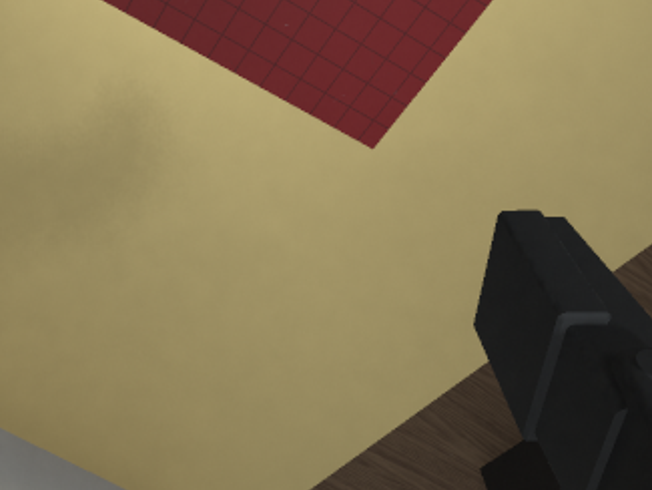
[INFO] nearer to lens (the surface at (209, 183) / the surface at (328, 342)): the surface at (209, 183)
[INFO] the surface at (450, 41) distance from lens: 47.8 centimetres
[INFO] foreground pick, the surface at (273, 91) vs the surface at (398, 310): the surface at (273, 91)
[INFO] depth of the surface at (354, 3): 45.4 centimetres
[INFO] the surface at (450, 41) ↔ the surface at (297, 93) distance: 10.0 centimetres
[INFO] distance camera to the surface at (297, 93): 48.6 centimetres
